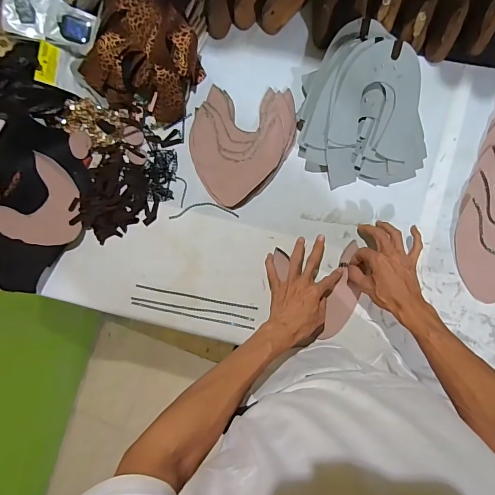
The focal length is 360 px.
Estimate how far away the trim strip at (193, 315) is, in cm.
66.1
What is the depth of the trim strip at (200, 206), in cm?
66.1
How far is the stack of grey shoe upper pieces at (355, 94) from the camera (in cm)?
59.3
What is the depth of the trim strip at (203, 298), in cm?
66.4
